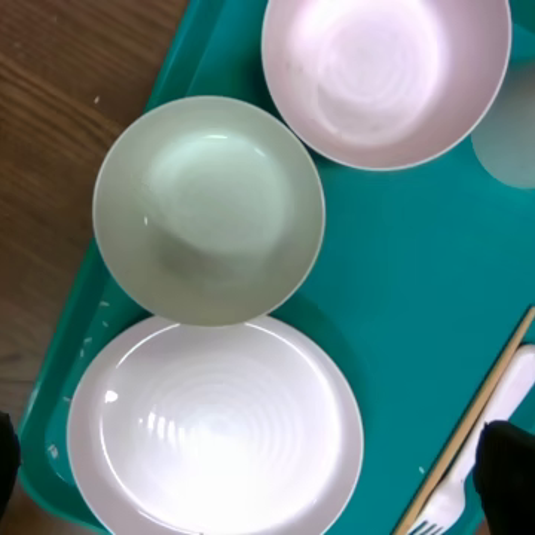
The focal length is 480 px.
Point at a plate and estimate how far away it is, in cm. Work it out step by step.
Pixel: (214, 428)
Edges: (67, 425), (361, 425)
Apparent size = 361 − 67 = 294 px
Physical size ≈ 18.3 cm
Depth = focal length × physical size ÷ apparent size = 480 × 18.3 ÷ 294 = 29.9 cm
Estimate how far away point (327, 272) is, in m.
0.300
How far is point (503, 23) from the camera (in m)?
0.225
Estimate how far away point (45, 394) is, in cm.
30.9
